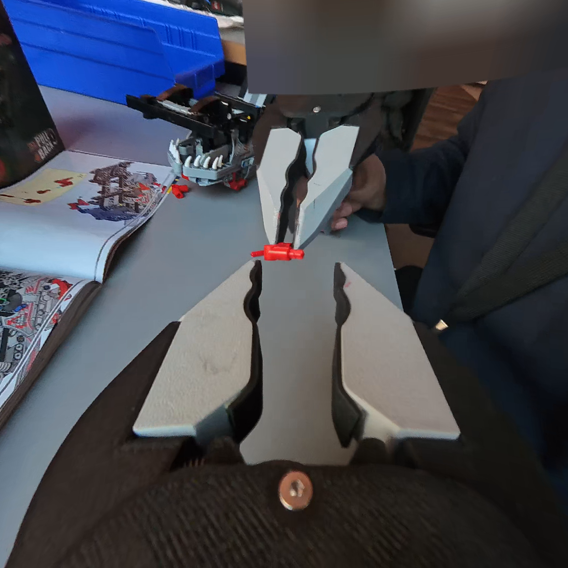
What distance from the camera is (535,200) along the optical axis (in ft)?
0.556

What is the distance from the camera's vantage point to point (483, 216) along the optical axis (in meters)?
0.221

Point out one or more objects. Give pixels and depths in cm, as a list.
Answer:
- partly built model [212,148]: 29.5 cm
- open instruction booklet [31,230]: 22.4 cm
- blue bin [105,41]: 39.6 cm

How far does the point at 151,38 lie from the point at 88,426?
0.482m

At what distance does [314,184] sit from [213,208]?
6.31 inches

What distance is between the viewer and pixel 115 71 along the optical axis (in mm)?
424

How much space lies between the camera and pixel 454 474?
53 mm

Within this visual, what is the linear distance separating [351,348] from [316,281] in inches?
6.69

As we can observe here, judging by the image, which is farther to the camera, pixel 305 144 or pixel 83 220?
pixel 83 220

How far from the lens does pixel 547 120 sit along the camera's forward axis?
0.172 metres

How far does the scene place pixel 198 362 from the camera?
8.0 cm

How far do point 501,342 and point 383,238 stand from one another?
0.516ft

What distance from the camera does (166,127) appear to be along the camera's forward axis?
426 millimetres

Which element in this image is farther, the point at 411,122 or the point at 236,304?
the point at 411,122

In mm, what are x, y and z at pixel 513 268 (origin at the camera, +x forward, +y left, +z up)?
(182, -153, 10)

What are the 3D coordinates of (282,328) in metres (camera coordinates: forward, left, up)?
(0.212, 0.000, -0.034)

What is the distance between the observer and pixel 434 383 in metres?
0.071

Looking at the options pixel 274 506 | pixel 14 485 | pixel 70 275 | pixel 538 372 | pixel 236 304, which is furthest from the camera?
pixel 70 275
